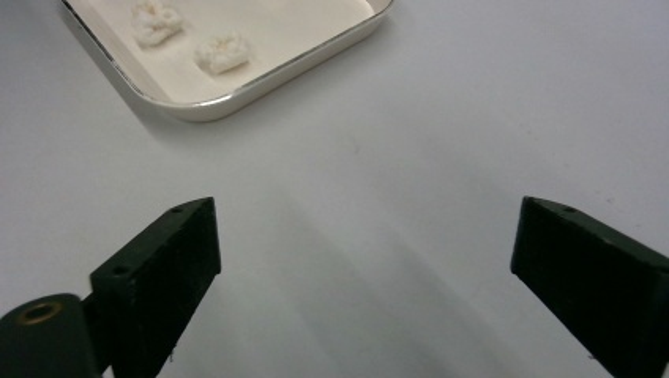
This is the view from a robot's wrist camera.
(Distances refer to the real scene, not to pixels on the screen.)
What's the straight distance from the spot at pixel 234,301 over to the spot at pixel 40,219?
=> I get 83 millimeters.
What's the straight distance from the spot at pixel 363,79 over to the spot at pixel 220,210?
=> I get 99 millimeters.
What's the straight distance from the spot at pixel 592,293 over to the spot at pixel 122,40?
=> I get 219 millimeters.
